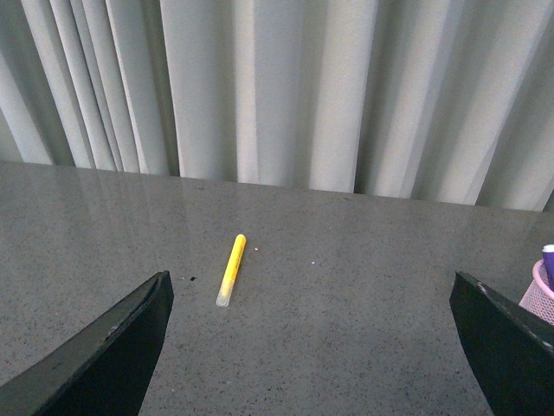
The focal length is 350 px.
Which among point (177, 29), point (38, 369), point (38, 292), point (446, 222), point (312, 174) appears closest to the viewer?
point (38, 369)

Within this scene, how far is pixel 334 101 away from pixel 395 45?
0.415 feet

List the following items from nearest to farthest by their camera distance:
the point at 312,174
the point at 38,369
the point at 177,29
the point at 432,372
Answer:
the point at 38,369 < the point at 432,372 < the point at 177,29 < the point at 312,174

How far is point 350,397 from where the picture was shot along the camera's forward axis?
323 millimetres

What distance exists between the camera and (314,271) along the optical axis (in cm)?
47.4

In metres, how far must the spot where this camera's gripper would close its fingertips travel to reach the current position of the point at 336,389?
0.276

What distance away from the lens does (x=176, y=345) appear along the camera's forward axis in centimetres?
36.4

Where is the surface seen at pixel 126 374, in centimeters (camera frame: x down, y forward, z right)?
(3.6, 7.6, -3.3)

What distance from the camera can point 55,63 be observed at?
0.595 meters

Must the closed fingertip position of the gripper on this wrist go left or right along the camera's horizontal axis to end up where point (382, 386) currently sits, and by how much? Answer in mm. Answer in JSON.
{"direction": "right", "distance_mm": 93}

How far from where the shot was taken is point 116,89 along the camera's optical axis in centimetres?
60.8

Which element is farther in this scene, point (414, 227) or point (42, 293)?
point (414, 227)

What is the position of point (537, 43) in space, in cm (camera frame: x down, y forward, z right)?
(-24.7, 50.0, 37.9)

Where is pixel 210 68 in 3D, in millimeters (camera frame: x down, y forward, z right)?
(-252, 597, -115)

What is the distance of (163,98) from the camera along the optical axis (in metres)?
0.652

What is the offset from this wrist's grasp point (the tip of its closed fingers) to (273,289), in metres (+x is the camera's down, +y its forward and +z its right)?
(0.076, 0.339, -0.013)

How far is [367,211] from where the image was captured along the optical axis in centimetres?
62.3

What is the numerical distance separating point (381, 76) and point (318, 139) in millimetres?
150

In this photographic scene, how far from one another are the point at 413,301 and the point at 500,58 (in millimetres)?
396

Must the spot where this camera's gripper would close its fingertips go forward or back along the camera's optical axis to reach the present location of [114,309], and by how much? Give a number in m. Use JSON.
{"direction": "back", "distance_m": 0.022}

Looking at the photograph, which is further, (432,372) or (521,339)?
(432,372)

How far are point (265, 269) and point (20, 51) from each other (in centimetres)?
60.2

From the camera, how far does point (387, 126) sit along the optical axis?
0.612m

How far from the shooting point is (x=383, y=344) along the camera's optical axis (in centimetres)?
37.7

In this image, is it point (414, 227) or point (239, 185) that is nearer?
point (414, 227)

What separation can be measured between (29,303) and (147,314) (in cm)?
42.1

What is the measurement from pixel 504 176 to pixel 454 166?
11.1cm
